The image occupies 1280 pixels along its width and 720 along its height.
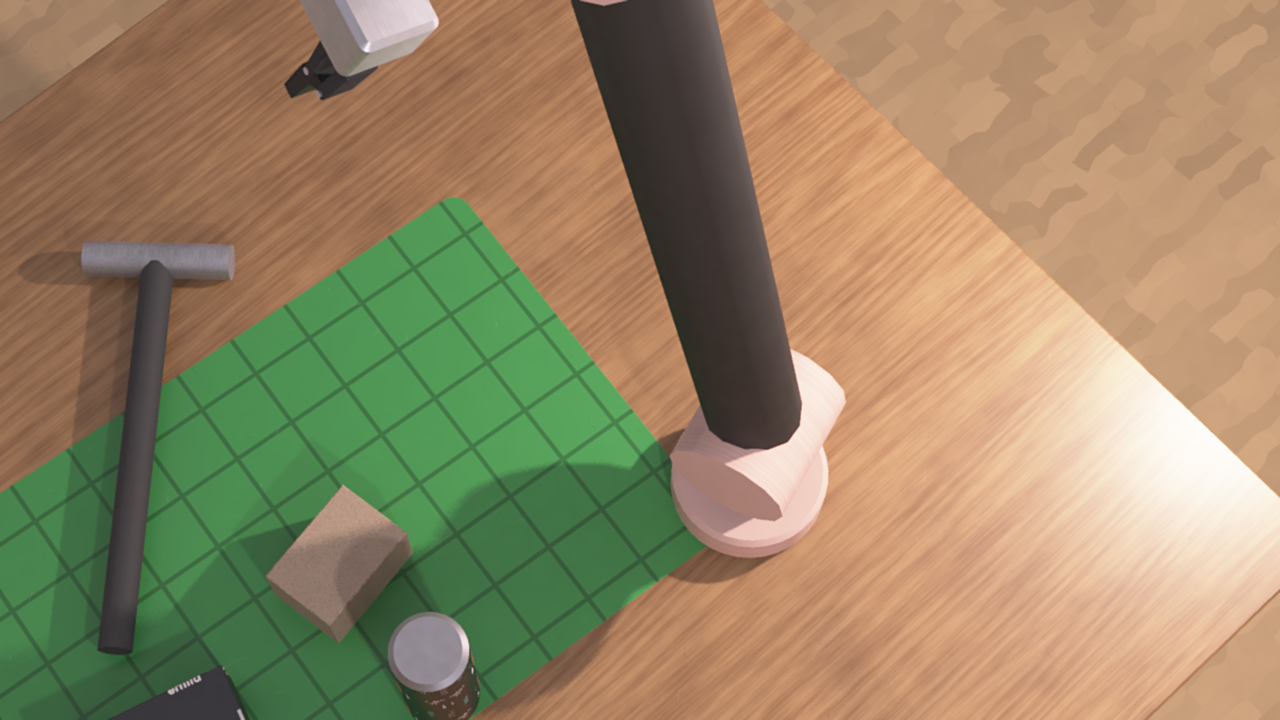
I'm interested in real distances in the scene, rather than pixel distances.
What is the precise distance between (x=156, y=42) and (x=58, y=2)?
3.360 feet

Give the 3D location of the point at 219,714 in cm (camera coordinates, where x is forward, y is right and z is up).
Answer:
(146.9, -28.7, -24.2)

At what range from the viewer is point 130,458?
1555 mm

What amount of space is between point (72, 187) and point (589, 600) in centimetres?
51.8

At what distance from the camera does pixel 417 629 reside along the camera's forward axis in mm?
1402

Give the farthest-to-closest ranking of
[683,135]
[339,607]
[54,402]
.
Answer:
[54,402]
[339,607]
[683,135]

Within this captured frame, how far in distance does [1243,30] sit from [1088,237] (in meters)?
0.354

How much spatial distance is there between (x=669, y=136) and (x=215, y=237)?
66.5cm

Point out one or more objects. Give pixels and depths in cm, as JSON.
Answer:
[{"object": "can", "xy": [434, 668], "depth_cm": 139.3}, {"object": "box", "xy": [340, 563], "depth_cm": 150.1}]

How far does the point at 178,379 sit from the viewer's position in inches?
63.18

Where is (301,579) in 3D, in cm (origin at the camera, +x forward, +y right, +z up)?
(149.6, -23.5, -15.3)

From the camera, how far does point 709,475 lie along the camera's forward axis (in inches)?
57.03

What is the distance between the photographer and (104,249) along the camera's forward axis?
161.3 cm

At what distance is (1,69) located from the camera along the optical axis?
8.604 ft

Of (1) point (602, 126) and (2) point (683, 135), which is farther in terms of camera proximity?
(1) point (602, 126)

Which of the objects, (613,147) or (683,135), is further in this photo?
(613,147)

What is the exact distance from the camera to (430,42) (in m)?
1.711

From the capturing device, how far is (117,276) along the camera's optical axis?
1.622 meters
